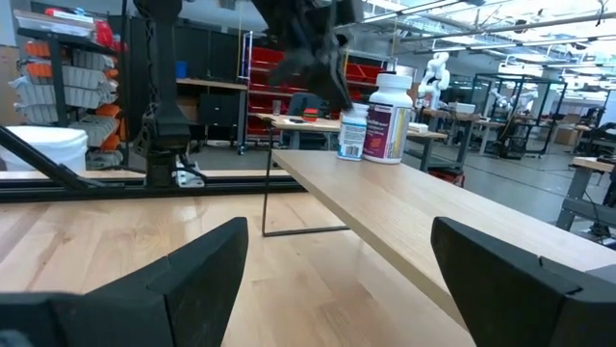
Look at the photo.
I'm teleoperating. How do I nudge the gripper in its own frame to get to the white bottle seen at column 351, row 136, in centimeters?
right by 5.0 cm; down by 5.2 cm; forward by 34.6 cm
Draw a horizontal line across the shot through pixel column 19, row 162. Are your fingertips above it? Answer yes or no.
no
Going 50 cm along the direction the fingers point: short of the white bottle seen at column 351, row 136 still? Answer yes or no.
no
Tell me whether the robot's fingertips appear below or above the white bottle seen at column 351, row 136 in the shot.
below
